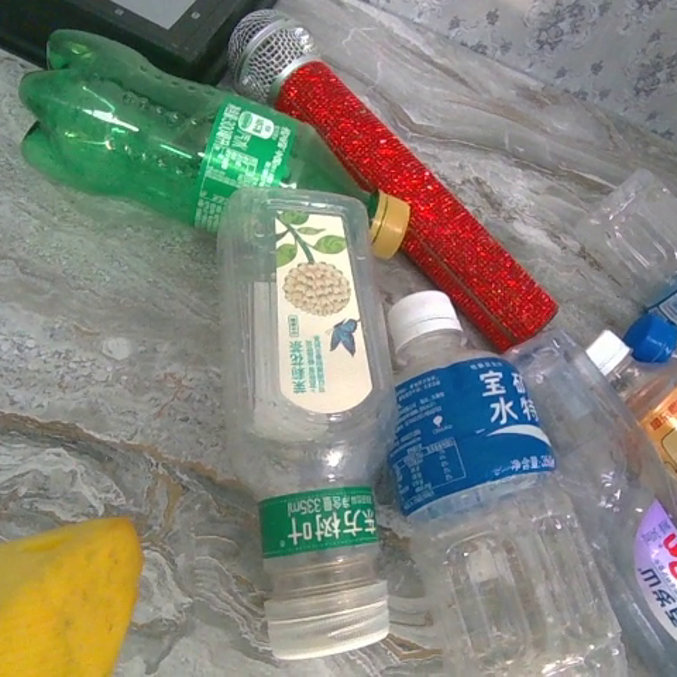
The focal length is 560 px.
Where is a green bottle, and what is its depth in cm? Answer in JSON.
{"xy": [143, 134], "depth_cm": 21.1}
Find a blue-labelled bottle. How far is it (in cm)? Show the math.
Location: (501, 550)
Endpoints: (408, 516), (552, 475)
Apparent size = √((552 − 408)² + (516 − 475)²) = 150 px
True size ≈ 5.4 cm
Distance = focal length × true size ÷ apparent size = 560 × 5.4 ÷ 150 = 20.2 cm
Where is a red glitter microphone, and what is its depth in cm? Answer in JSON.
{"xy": [278, 66], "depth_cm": 28.5}
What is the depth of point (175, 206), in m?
0.228
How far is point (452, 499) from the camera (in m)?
0.192
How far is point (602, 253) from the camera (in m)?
0.363
